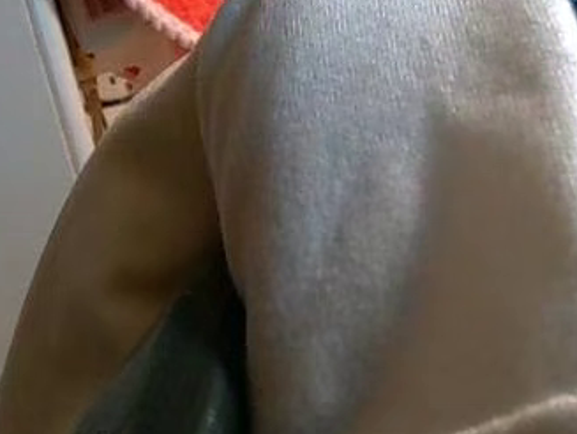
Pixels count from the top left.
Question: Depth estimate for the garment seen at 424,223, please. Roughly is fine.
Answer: 0.07 m

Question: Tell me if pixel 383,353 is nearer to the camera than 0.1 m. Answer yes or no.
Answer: Yes

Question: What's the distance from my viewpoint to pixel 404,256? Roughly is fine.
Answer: 0.07 m

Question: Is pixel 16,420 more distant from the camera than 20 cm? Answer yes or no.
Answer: No

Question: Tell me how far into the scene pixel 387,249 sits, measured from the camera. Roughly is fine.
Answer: 0.07 m

